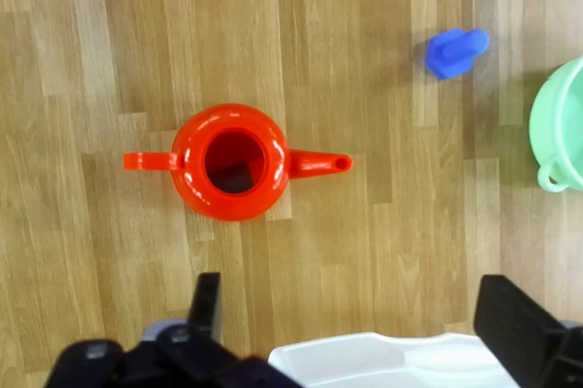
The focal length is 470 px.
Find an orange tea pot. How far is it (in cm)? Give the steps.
Location: (232, 206)
Edges: (209, 107), (264, 213)
Size in the image = √((264 − 209)² + (213 − 107)²) = 119 px
Actual size ≈ 10.1 cm
Depth = focal length × actual size / size in the image = 470 × 10.1 / 119 = 39.9 cm
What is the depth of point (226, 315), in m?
0.499
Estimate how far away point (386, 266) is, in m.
0.514
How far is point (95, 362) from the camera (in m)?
0.103
